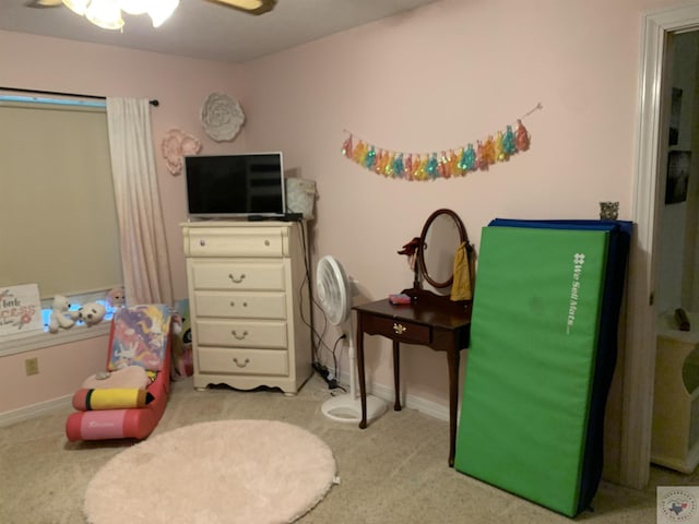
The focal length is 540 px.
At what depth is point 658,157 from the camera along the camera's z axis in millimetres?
2197

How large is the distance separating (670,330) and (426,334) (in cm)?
116

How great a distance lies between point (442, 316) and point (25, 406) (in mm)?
2667

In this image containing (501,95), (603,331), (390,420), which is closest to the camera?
(603,331)

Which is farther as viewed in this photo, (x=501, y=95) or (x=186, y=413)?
(x=186, y=413)

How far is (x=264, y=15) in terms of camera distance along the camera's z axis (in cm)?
304

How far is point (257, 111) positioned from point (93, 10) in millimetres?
2570

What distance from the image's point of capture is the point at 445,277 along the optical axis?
2980 mm

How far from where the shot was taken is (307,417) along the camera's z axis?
10.6ft

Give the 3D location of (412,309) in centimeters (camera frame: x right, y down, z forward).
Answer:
(33, 25, 287)

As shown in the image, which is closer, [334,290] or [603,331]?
[603,331]

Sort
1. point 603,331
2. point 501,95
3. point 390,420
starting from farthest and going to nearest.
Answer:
point 390,420
point 501,95
point 603,331

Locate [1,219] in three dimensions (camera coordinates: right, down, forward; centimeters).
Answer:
(-214, -26, 331)

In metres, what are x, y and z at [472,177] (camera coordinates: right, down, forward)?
(0.65, -0.45, 2.83)

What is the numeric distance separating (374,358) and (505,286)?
1.36 m

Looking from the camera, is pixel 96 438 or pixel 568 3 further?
pixel 96 438

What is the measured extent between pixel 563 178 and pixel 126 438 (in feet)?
8.80

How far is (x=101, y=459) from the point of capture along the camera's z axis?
2.82m

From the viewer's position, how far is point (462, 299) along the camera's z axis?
2.77 m

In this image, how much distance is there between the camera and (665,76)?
7.09ft

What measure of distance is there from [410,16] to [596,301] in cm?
187

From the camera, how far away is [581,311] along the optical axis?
2.14 metres

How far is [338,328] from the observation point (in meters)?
3.76
